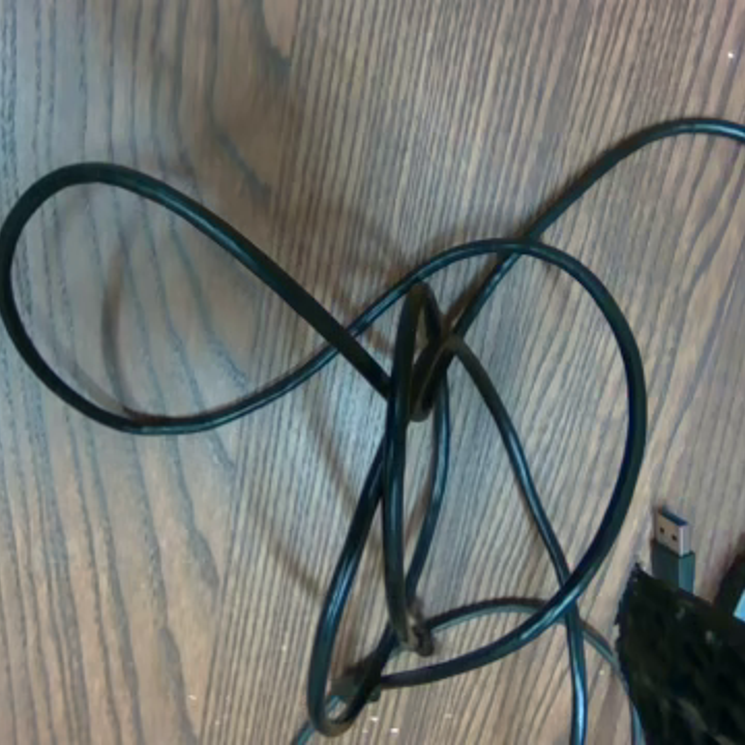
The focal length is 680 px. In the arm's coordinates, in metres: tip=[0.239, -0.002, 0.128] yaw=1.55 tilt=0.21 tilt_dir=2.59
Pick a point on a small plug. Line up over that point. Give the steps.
Small plug: at (673, 551)
Going straight down, the gripper lands at: (253, 363)
Error right in the image ≈ 0.161 m
Error up in the image ≈ -0.075 m
Image right, in the arm's axes = (cos(yaw), sin(yaw)) = (cos(1.55), sin(1.55)) = (0.021, 1.000)
Image up, in the arm's axes = (-sin(yaw), cos(yaw)) = (-1.000, 0.021)
Move = error right × image right + error up × image up = 0.161 × (0.021, 1.000) + (-0.075) × (-1.000, 0.021) = (0.078, 0.159) m
Goal = tip + move = (0.239, -0.002) + (0.078, 0.159) = (0.317, 0.157) m
Length of the move = √(0.078² + 0.159²) = 0.177 m
Already lined up (within 0.02 m)? 0.177 ≥ 0.02, so no
